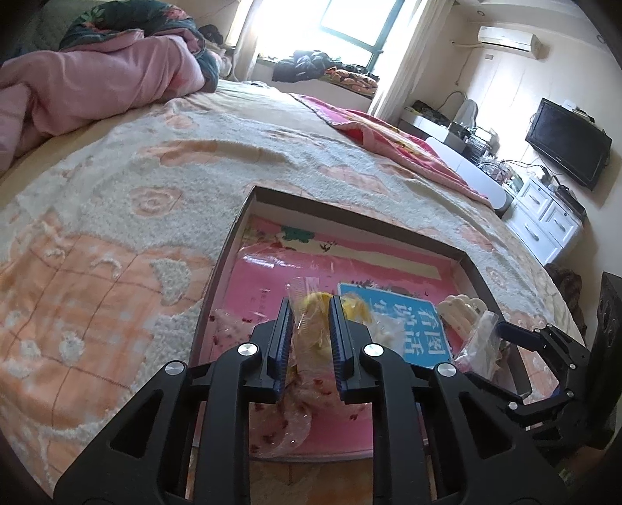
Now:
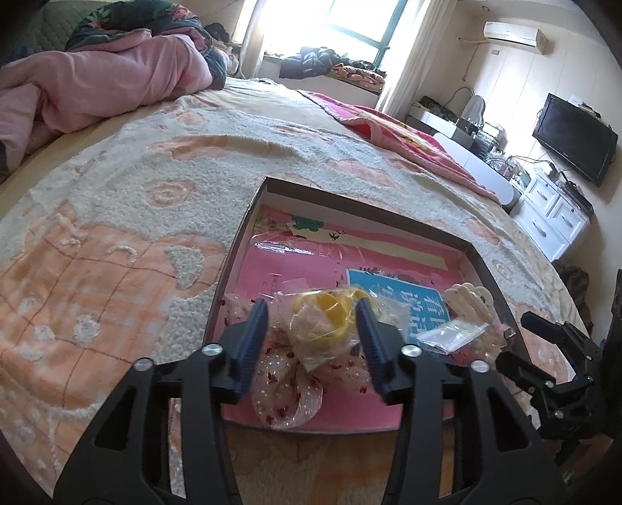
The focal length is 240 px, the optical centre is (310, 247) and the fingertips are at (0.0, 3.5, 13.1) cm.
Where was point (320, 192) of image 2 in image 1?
[311, 201]
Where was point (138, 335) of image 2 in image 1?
[124, 353]
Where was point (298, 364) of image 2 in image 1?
[286, 389]
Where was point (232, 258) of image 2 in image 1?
[219, 272]
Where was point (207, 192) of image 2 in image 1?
[194, 200]
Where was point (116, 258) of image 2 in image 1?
[100, 271]
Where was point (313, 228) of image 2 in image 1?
[303, 240]
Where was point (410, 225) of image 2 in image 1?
[403, 235]
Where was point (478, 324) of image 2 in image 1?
[474, 337]
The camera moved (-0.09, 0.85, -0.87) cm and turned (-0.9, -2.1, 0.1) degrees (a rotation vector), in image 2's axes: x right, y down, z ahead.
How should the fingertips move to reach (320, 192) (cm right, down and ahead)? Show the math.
Match in image 1: (311, 201)
Lens distortion: small
With the camera's turn undone = (311, 201) rotated by (0.9, 2.1, -0.1) degrees = (320, 197)
Parallax in y = 197 - 192 = 5 px, too small to triangulate
Estimated depth ≈ 25.7 cm
Right of the camera ≈ 1.2 cm
Down from the camera ≈ -6.1 cm
Offset = (right, down, depth) - fingertips = (1.2, -6.1, 25.7) - (0.0, 3.5, 13.1) = (1.2, -9.6, 12.6) cm
Would the fingertips close on that exact spot? no
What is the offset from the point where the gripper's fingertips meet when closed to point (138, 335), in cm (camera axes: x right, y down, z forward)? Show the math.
Match in image 1: (124, 353)
Lens distortion: too large to triangulate
Estimated depth ≈ 12.1 cm
Right of the camera ≈ -11.3 cm
Down from the camera ≈ 5.8 cm
Offset = (right, down, depth) - fingertips = (-11.3, 5.8, 12.1) - (0.0, 3.5, 13.1) = (-11.3, 2.3, -1.0) cm
Would the fingertips close on that exact spot? no
